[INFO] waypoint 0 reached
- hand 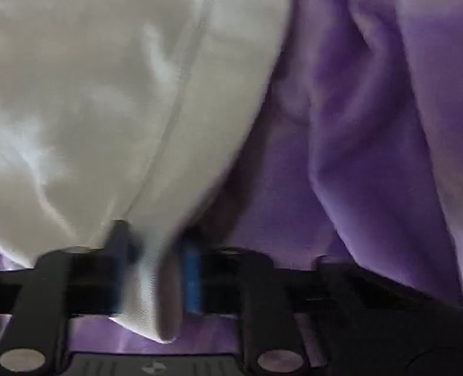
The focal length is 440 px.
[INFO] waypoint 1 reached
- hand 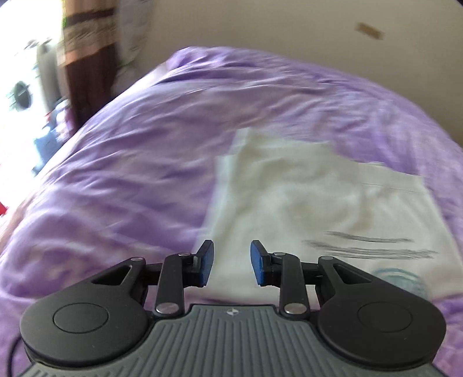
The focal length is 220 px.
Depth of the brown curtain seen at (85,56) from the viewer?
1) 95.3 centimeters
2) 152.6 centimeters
1
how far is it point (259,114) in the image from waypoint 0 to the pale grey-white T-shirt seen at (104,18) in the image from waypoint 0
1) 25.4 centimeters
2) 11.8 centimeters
2
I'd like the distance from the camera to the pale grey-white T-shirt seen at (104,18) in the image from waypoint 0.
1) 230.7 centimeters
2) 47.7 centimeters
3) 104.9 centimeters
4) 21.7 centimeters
4
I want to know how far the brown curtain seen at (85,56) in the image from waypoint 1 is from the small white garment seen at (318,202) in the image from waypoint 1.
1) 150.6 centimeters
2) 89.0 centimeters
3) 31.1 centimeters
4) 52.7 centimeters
1
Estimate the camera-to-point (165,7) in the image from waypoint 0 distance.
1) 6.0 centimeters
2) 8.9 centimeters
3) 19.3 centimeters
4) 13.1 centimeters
3
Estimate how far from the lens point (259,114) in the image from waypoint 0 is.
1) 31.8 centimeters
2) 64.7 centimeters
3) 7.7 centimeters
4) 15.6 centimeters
4
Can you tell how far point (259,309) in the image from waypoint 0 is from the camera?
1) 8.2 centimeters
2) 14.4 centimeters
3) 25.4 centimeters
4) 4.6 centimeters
1
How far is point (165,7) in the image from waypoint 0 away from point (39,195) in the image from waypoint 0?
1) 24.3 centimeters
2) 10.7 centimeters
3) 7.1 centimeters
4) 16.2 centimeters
2
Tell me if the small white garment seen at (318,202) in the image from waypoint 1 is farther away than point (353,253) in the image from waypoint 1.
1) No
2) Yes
2
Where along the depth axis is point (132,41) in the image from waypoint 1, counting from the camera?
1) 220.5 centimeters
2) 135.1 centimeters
2
